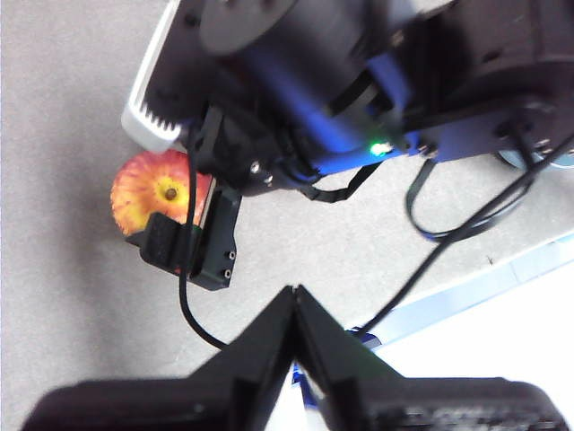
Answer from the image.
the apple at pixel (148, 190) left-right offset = Left: 10.3 cm
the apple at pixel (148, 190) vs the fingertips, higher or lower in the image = Higher
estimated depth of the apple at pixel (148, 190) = 28.6 cm
